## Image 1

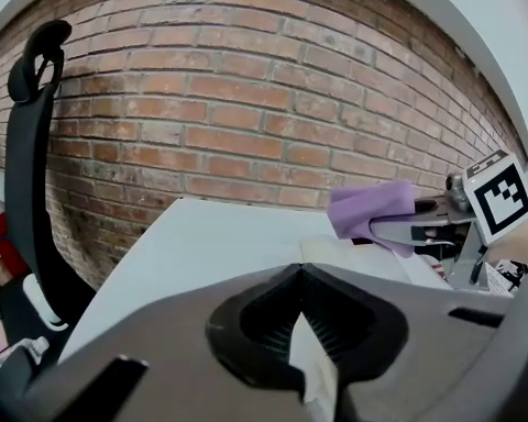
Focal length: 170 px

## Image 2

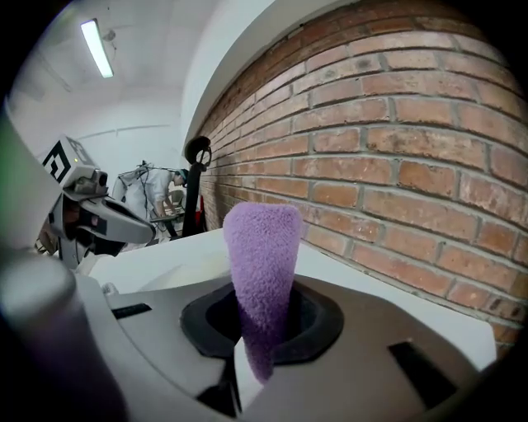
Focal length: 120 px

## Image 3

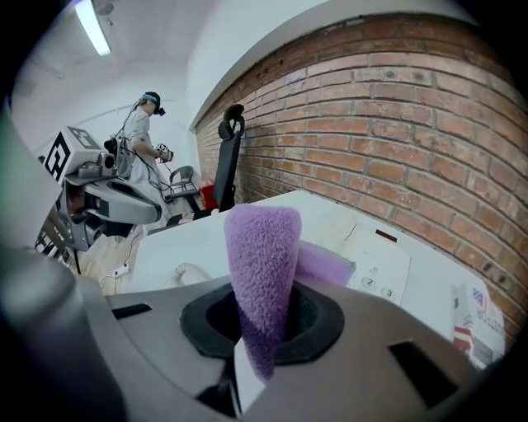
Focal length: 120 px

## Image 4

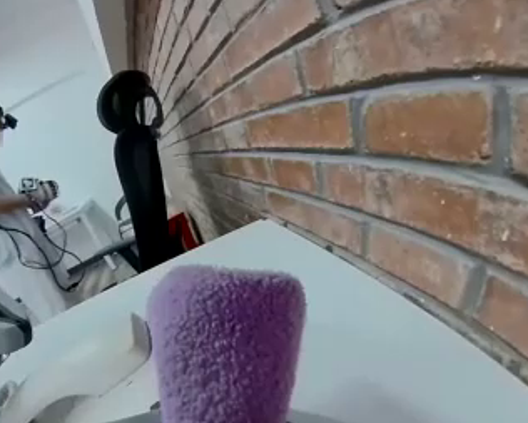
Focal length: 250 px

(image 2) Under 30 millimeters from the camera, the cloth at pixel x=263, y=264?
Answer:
no
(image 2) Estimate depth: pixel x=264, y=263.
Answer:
58 millimeters
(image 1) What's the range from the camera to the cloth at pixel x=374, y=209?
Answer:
187 millimeters
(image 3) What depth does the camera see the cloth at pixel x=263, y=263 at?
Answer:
58 millimeters
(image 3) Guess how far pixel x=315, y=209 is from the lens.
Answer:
393 millimeters
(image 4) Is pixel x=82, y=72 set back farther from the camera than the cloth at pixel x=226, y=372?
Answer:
yes
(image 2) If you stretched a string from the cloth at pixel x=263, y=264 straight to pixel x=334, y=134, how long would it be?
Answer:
298 millimeters
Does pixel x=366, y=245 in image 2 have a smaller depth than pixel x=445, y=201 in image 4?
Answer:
no
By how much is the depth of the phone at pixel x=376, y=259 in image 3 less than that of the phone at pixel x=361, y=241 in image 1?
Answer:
98 millimeters
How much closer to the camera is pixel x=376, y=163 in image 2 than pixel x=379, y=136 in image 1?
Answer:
179 millimeters
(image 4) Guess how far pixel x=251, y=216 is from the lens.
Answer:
586 millimeters
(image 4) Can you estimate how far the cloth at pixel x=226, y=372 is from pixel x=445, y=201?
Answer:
196 millimeters
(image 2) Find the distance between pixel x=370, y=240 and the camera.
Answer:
206 millimeters
